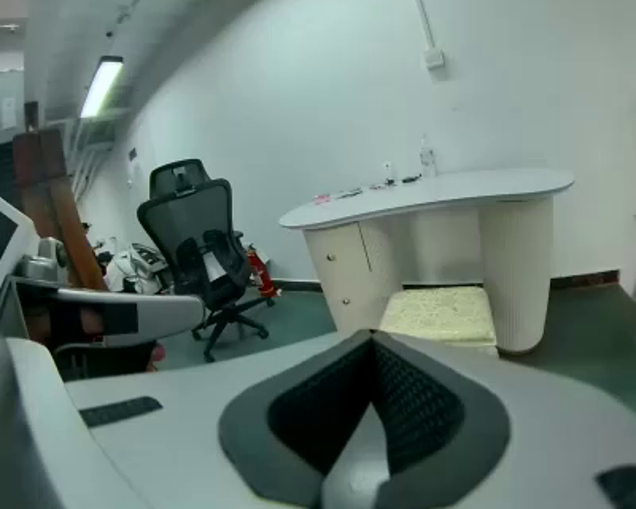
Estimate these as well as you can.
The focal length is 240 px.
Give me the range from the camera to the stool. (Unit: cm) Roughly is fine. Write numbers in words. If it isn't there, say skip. Sixty-nine centimetres
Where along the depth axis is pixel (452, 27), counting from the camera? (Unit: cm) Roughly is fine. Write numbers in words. Seventy centimetres
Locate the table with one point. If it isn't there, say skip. (433, 198)
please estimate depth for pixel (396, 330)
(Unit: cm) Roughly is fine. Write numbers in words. Seventy centimetres
